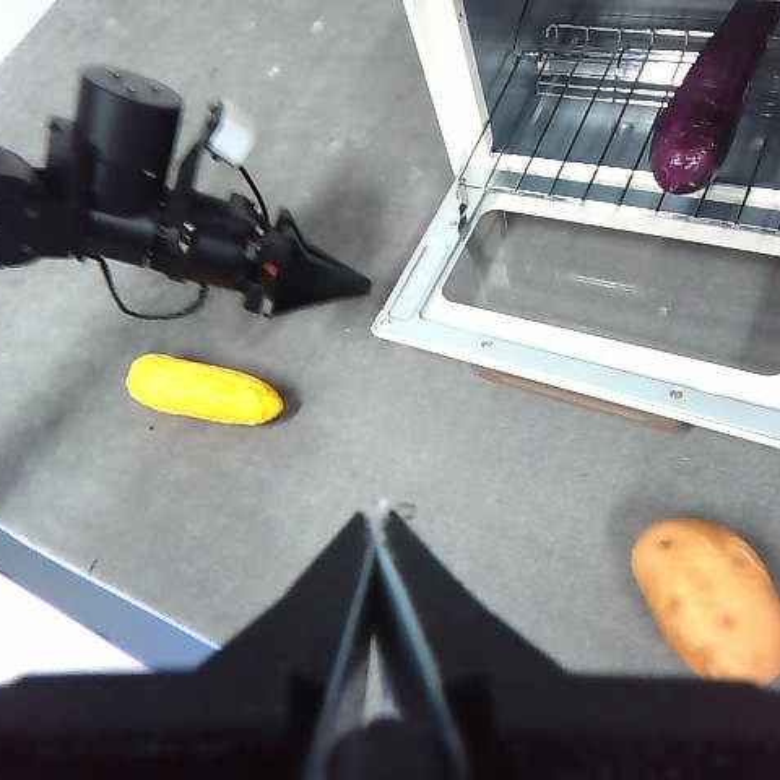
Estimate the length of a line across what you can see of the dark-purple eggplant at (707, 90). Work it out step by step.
Physical span ≈ 3.7 cm
Opposite edges: (683, 80), (741, 105)
Apparent span = √((741 - 683)² + (105 - 80)²) = 63 px
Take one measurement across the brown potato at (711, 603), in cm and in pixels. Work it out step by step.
Physical span ≈ 6.2 cm
Opposite edges: (658, 630), (770, 574)
Apparent span = √((770 - 658)² + (630 - 574)²) = 125 px
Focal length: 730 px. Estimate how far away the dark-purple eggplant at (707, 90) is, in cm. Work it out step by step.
Distance = focal length × physical span / apparent span = 730 × 3.7 / 63 = 42.9 cm
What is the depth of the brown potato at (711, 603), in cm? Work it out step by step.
Distance = focal length × physical span / apparent span = 730 × 6.2 / 125 = 36.2 cm
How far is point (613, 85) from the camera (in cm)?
56.9
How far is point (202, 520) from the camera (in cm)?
53.1
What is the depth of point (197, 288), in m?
0.640
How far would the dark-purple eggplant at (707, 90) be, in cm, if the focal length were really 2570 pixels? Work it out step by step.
Distance = focal length × physical span / apparent span = 2570 × 3.7 / 63 = 150.9 cm
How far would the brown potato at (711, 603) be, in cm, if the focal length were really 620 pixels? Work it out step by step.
Distance = focal length × physical span / apparent span = 620 × 6.2 / 125 = 30.8 cm
